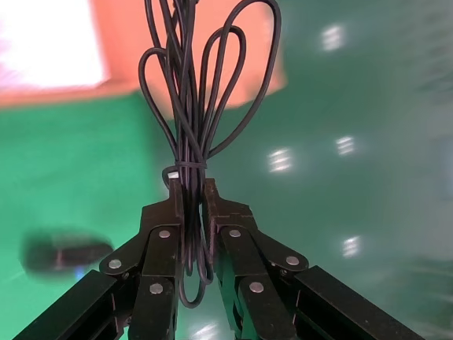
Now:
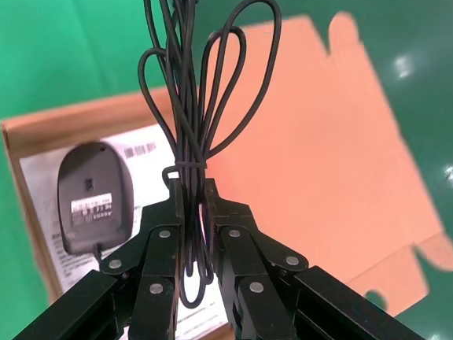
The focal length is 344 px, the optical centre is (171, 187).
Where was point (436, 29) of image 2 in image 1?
out of view
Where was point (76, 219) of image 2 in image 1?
out of view
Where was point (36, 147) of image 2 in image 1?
out of view
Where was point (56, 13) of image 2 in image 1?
out of view
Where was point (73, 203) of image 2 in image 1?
out of view
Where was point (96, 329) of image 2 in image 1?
on the gripper
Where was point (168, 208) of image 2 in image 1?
on the gripper
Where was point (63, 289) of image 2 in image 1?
out of view
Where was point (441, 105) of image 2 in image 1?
out of view
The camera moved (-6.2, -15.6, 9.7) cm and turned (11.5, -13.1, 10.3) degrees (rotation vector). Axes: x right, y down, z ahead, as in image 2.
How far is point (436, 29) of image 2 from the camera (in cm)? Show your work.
Match in image 1: out of view, so can't triangulate
Estimated depth ≈ 44.0 cm
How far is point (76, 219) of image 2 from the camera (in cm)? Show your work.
Match in image 1: out of view, so can't triangulate
Estimated depth ≈ 27.3 cm
